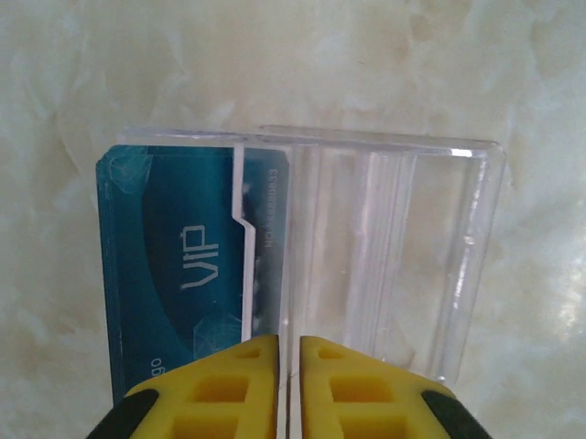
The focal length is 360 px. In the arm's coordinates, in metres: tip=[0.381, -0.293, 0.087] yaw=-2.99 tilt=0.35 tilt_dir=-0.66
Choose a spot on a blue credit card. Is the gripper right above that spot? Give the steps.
Blue credit card: at (174, 251)
Where the gripper would land: (328, 268)
Error right in the image ~ -0.038 m
Error up in the image ~ 0.022 m
Image right, in the arm's axes = (cos(yaw), sin(yaw)) = (cos(-2.99), sin(-2.99)) = (-0.989, -0.151)
Image up, in the arm's axes = (-sin(yaw), cos(yaw)) = (0.151, -0.989)
Move = error right * image right + error up * image up = -0.038 * (-0.989, -0.151) + 0.022 * (0.151, -0.989) = (0.041, -0.016) m
New position = tip + move = (0.381, -0.293) + (0.041, -0.016) = (0.422, -0.309) m
Length of the move = sqrt(0.041**2 + (-0.016)**2) = 0.044 m
Lined up (within 0.02 m)? 0.044 >= 0.02, so no
